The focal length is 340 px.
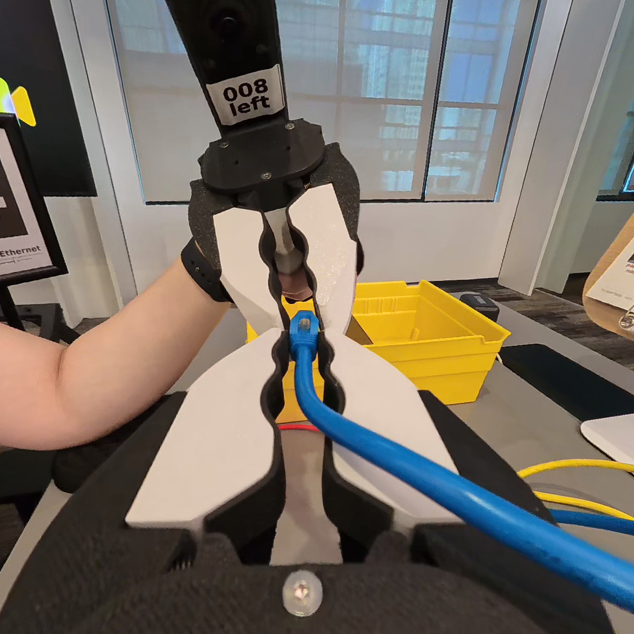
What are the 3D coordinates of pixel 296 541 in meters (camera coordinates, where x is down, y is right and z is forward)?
(0.182, -0.017, 0.259)

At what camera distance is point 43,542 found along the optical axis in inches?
2.17

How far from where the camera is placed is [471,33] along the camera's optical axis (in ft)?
9.293

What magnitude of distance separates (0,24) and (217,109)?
53.55 inches

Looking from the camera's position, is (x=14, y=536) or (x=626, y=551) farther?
(x=14, y=536)

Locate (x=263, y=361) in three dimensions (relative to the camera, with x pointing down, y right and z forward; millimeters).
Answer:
(15, -17, 107)

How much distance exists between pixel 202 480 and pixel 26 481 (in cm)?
54.6

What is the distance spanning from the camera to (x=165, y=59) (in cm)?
239.5

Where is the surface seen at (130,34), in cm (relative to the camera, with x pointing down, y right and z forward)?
(-172.8, -116.7, 231.4)

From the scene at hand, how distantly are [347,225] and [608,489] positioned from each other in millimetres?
357

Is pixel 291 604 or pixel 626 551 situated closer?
pixel 291 604

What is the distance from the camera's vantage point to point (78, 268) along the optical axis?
240.5 cm

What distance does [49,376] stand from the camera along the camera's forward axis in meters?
0.309

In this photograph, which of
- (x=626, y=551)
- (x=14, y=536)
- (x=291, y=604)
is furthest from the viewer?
(x=14, y=536)

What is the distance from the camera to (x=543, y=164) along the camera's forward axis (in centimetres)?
305.8

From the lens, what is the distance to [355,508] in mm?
66

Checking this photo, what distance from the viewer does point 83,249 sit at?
238.1 cm

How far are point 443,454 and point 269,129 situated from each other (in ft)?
0.676

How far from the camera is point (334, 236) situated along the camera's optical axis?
0.174 m

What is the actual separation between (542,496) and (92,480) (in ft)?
1.190

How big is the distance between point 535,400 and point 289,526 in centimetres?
35.7

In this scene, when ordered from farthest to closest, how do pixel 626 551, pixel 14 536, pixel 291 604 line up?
pixel 14 536 > pixel 626 551 > pixel 291 604
